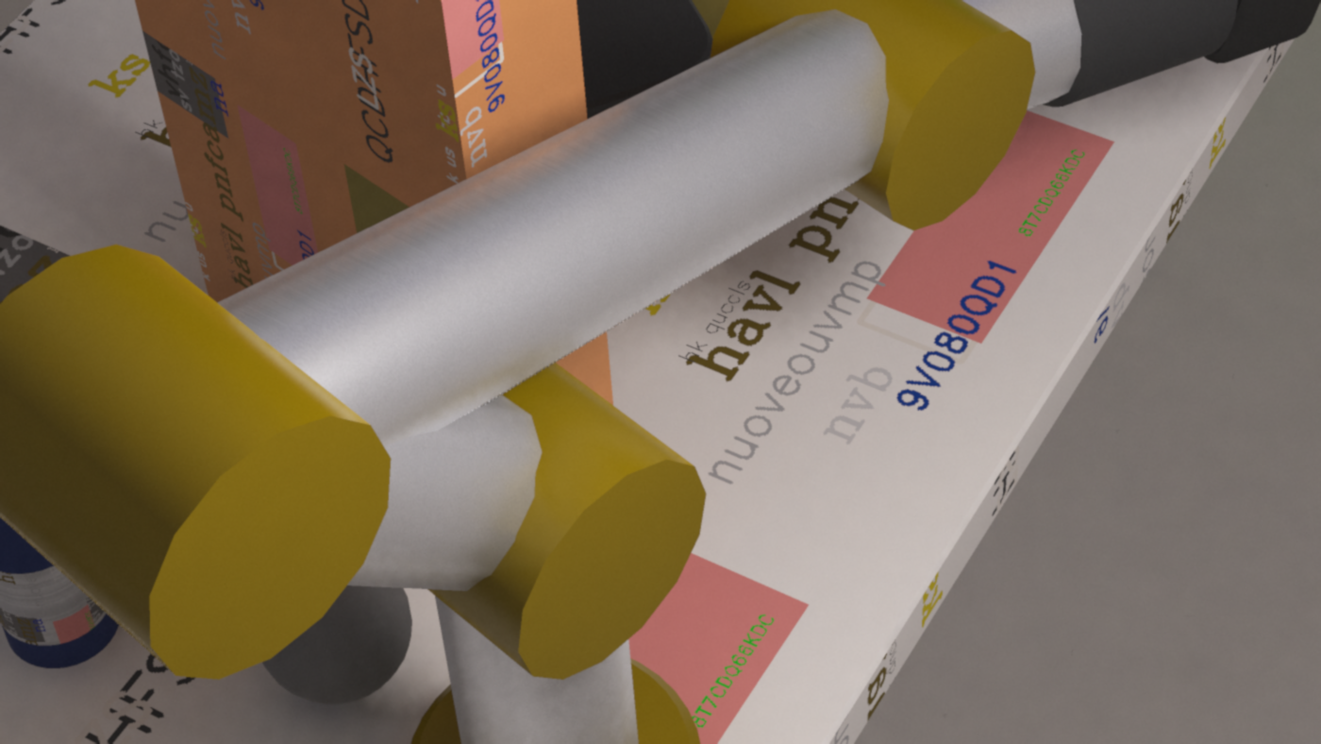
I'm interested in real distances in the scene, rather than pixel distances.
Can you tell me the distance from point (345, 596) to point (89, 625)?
10.8 centimetres

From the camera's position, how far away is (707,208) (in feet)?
2.857

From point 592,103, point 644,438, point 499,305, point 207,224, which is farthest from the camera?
point 592,103

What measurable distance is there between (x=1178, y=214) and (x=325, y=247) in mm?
377

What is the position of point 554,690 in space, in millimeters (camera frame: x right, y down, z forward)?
(-33, 100, 895)

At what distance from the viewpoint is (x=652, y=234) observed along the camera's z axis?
2.780 feet

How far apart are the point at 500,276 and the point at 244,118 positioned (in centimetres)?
26.1

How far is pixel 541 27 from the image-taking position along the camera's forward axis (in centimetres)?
92.3

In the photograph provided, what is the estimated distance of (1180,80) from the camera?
1226mm

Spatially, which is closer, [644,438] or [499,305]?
[499,305]

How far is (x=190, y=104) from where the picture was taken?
1049 millimetres

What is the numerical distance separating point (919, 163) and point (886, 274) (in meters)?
0.191

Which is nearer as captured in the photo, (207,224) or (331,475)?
(331,475)

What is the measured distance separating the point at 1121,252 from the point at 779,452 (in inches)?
6.80

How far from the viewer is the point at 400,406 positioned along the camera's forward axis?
75.8 centimetres

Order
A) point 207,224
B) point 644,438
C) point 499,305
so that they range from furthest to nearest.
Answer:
1. point 207,224
2. point 644,438
3. point 499,305

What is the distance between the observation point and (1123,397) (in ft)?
6.908

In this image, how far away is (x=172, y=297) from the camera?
72.1cm

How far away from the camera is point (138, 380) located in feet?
2.282

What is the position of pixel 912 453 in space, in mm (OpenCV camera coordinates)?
(97, 31, 1101)

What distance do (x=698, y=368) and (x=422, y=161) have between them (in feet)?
0.718

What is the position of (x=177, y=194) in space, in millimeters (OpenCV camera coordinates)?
(-204, -75, 1209)

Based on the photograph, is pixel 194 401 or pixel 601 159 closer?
pixel 194 401
